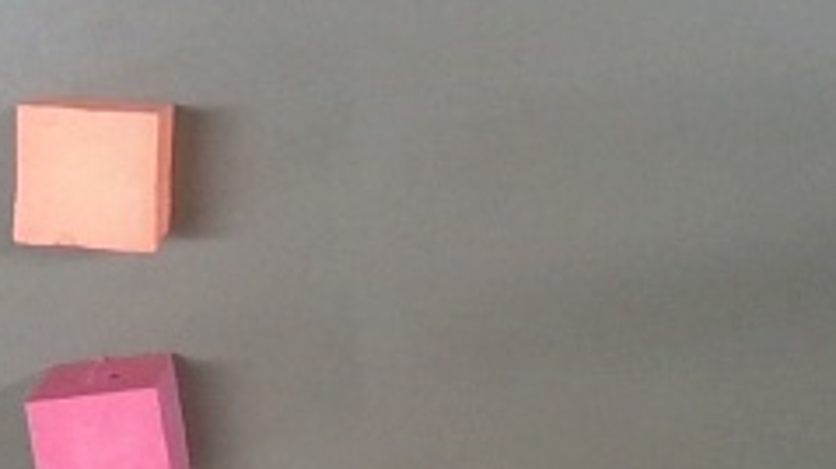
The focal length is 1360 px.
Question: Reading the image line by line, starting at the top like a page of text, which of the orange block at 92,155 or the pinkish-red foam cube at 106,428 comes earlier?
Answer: the orange block

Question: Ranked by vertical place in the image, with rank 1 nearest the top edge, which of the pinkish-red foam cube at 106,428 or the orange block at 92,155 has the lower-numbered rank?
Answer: the orange block

